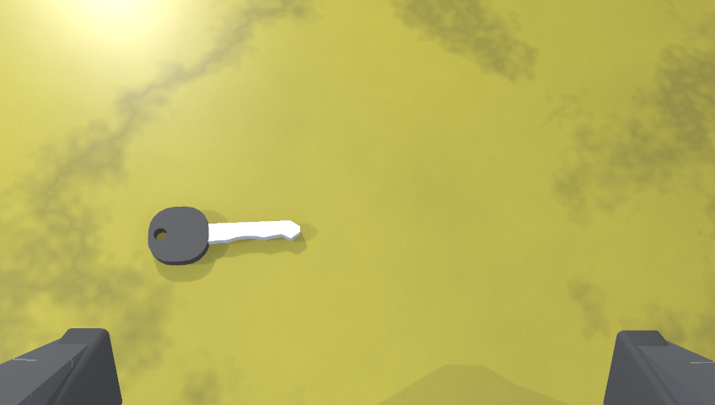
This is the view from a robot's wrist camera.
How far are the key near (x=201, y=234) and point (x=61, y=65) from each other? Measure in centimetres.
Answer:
About 8.4 cm apart.
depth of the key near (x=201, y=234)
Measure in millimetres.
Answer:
Approximately 179 mm.
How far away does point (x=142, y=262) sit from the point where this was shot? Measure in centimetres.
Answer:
I'd say 17.7 cm.
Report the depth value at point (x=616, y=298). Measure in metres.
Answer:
I'd say 0.187 m.
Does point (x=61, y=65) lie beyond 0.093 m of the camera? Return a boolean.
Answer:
True
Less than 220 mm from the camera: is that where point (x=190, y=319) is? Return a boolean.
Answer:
True
